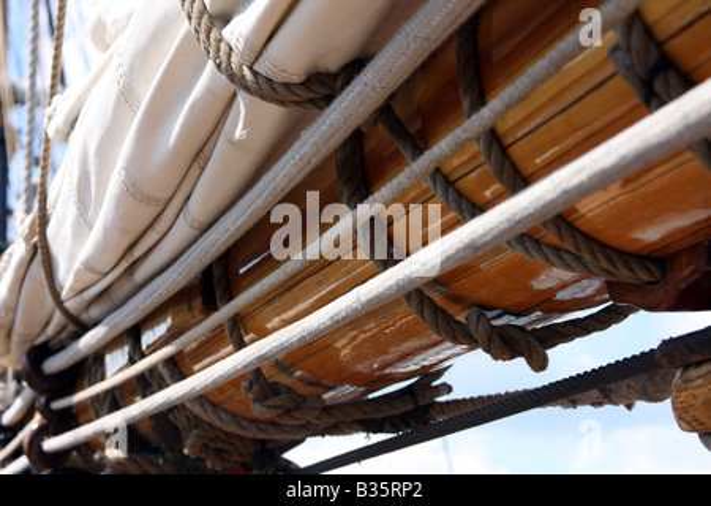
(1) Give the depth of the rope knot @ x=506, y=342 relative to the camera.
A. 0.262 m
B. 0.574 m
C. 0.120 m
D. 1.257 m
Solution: D
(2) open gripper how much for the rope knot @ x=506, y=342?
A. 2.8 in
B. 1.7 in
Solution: B
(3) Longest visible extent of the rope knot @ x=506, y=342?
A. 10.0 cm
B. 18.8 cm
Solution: A
